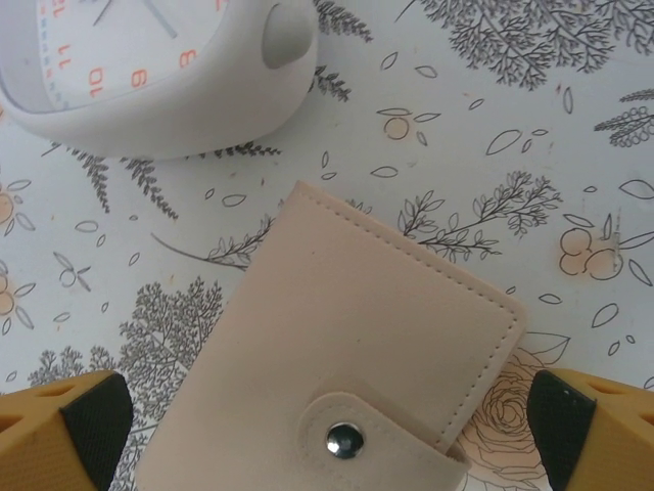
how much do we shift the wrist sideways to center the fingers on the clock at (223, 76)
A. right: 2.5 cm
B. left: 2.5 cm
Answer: B
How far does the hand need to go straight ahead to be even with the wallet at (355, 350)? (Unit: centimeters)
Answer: 1.6 cm
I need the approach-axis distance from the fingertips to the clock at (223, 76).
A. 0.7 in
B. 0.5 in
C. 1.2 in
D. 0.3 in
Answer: C
